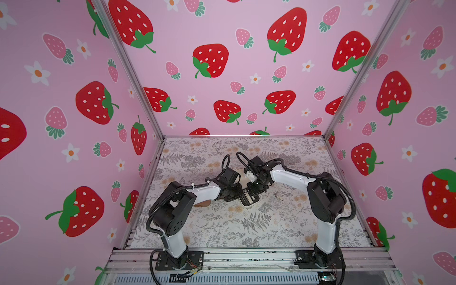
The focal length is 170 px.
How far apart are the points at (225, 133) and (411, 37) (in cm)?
99.7
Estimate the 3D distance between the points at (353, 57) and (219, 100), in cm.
73.0
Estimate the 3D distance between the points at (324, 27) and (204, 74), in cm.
60.3
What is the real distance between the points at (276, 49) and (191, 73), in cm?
44.6
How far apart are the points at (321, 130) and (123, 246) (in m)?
1.366
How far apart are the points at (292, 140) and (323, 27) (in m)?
0.645
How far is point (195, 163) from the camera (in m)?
1.090
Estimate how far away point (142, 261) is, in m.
0.763
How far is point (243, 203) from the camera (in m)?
0.903
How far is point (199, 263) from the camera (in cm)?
74.0
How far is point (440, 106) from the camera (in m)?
0.565
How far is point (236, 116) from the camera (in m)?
1.138
